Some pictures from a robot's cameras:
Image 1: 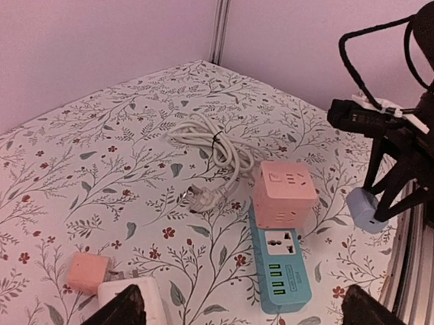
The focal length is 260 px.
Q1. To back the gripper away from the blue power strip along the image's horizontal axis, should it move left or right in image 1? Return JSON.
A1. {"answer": "left"}

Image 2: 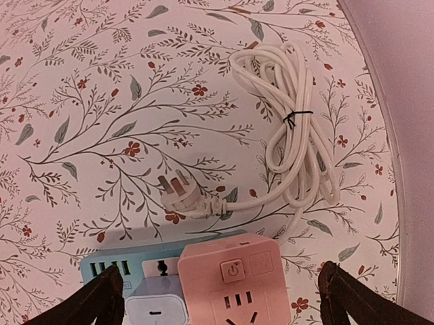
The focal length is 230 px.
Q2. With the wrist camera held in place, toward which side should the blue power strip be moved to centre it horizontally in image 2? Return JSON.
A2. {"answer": "right"}

